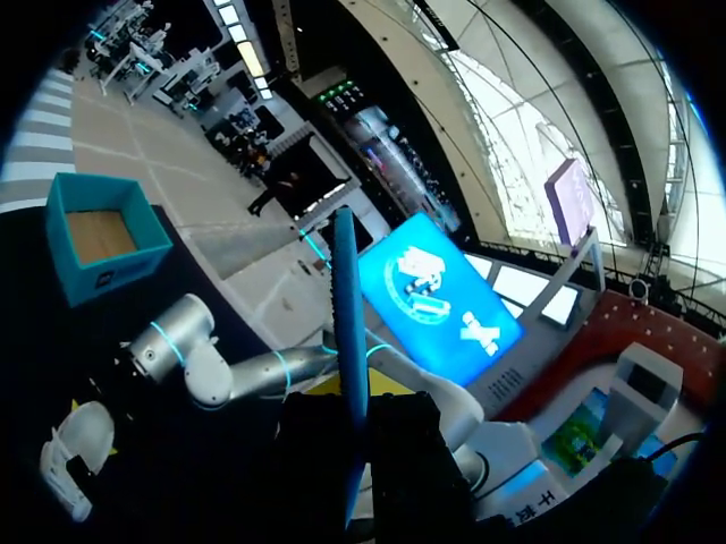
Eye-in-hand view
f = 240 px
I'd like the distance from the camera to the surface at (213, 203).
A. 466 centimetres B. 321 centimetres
B.
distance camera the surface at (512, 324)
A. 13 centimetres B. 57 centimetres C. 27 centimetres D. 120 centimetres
D.
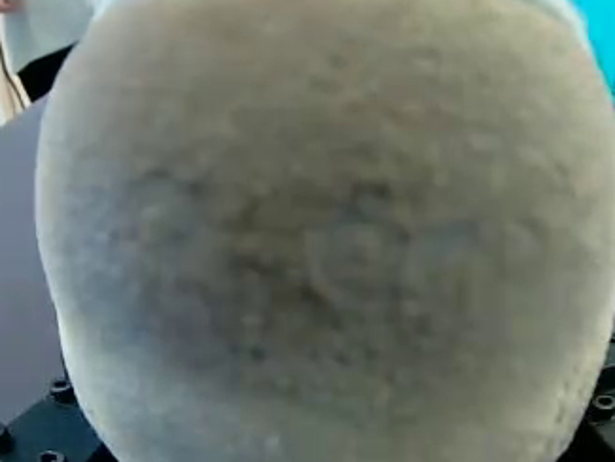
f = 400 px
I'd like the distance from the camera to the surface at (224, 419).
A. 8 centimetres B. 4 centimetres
B.
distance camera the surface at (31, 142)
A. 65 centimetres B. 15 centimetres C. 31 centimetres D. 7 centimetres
C.
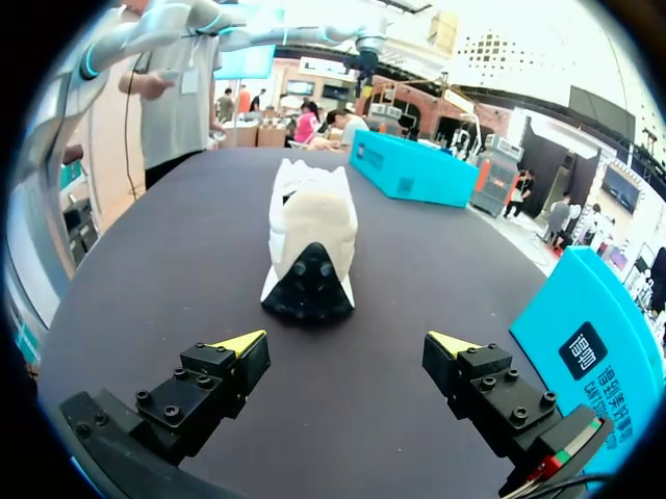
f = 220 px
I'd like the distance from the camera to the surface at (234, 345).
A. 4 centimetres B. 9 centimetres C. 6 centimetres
B.
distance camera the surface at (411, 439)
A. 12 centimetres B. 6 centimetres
A.
